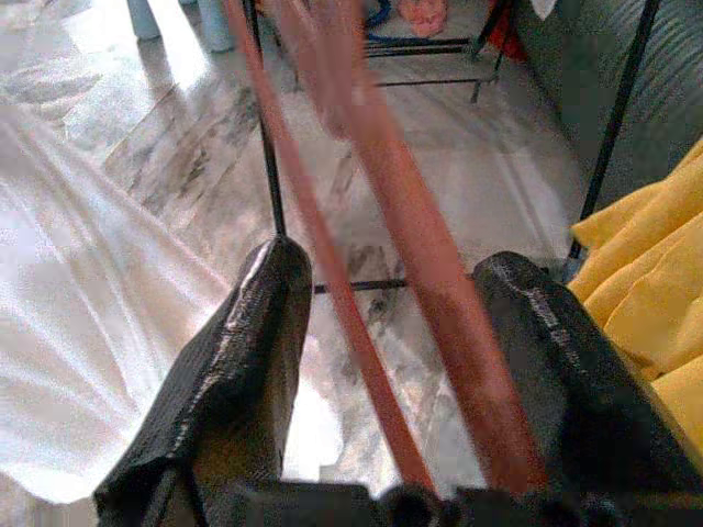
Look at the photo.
[request] What is the distance between the camera and point [423, 370]? [meters] Leave out the unit.
[reply] 0.734
[request] In this picture, how far from the camera is point [559, 304]? [meters] Leave out the unit.
[reply] 0.071
[request] From this vantage point, how far off is point [513, 278]? [meters] Leave out the unit.
[reply] 0.082
[request] What's the depth to point [227, 135]? [meters] Leave out the unit.
[reply] 1.012
[request] How far back from point [495, 208] is point [99, 89] along the optical axis? [meters] Leave out the unit.
[reply] 0.211
[request] What's the depth to point [271, 267]? [meters] Leave out the unit.
[reply] 0.081
